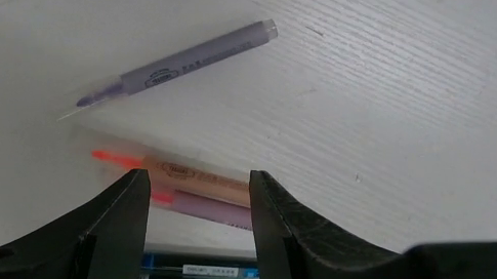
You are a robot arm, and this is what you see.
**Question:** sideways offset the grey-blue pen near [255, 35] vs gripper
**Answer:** From here, 2.7 cm right.

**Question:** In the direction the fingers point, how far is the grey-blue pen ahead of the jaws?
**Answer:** The grey-blue pen is 8.2 cm ahead.

